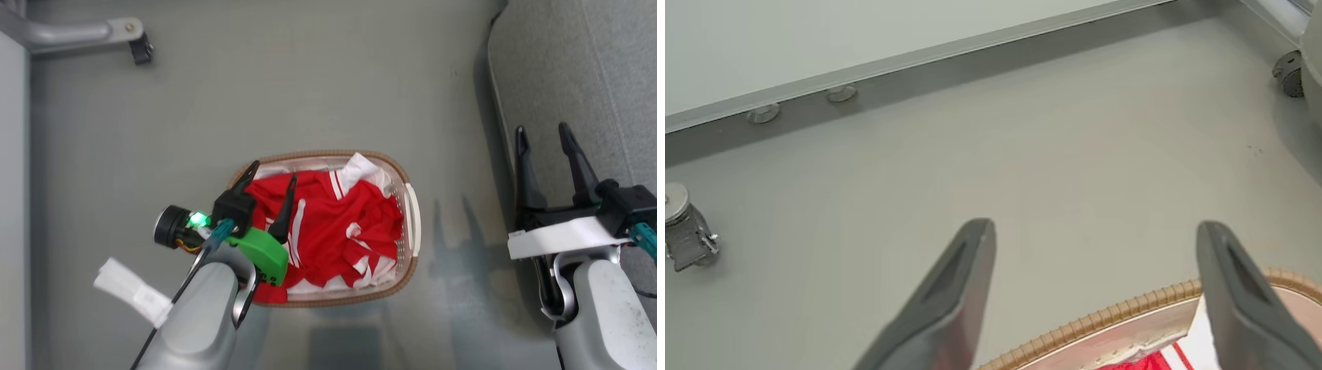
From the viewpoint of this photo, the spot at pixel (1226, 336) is 3.1 inches away.
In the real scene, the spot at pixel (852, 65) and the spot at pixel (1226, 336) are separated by 22.9 inches, point to point.
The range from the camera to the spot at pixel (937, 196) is 22.5 inches.
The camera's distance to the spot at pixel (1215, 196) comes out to 20.6 inches.
